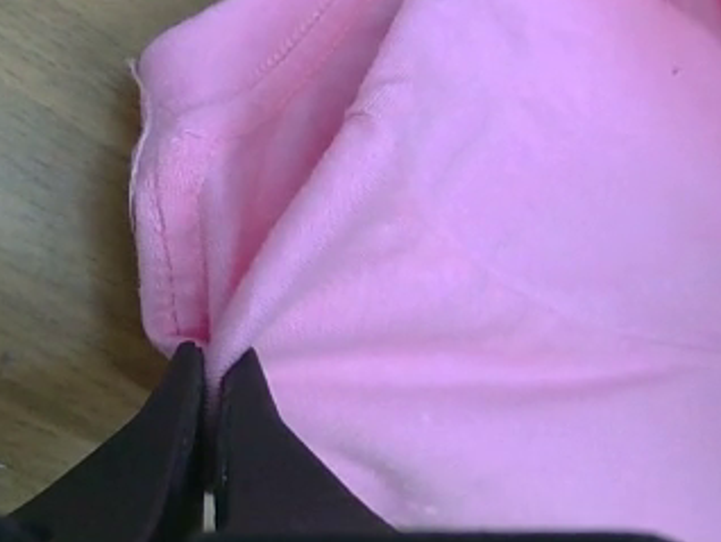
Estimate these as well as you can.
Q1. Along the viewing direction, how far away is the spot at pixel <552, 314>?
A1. 8.8in

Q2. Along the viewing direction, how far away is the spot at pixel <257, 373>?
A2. 5.0in

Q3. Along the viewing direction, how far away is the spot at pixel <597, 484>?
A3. 9.1in

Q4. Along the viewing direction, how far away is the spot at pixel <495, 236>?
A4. 8.4in

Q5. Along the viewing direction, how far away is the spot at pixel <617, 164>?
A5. 9.2in

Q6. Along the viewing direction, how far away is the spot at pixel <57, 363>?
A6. 6.8in

